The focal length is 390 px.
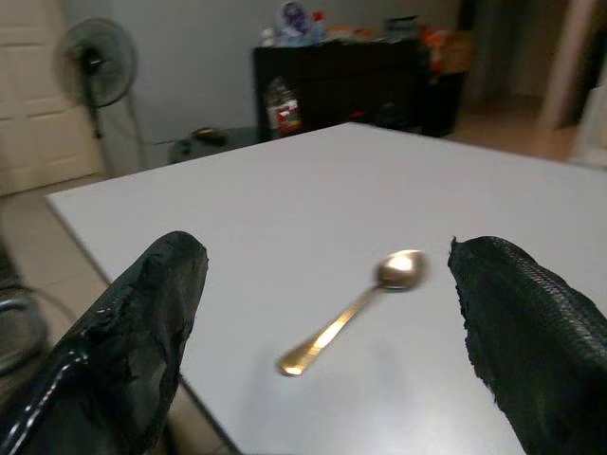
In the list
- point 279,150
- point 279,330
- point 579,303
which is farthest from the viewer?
point 279,150

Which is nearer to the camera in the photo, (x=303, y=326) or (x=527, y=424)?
(x=527, y=424)

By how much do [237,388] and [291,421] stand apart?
4.4cm

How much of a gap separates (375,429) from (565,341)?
19.3 cm

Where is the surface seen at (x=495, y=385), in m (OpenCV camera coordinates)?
(0.041, 0.035, 0.082)

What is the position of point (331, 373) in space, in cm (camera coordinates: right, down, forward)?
(1.9, 10.3, 26.1)

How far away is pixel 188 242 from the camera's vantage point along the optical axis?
93 mm

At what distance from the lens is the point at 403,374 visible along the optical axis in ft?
0.84

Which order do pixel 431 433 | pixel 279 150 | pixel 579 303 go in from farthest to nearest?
pixel 279 150 > pixel 431 433 > pixel 579 303

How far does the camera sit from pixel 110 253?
422mm

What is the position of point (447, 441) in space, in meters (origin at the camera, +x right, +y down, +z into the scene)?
(0.081, 0.123, 0.215)

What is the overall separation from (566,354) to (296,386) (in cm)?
21.7

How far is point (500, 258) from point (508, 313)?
0.01 m

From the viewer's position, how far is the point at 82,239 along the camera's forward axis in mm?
455

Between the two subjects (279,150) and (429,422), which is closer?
(429,422)

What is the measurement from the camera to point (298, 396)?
24.7 cm

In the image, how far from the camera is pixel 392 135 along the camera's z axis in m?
0.87

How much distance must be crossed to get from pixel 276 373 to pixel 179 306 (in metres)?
0.20

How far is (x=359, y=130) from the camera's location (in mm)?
891

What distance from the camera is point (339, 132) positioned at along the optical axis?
35.06 inches

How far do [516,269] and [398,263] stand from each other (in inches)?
10.60

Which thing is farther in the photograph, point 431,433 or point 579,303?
point 431,433

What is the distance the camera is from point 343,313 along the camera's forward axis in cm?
31.1
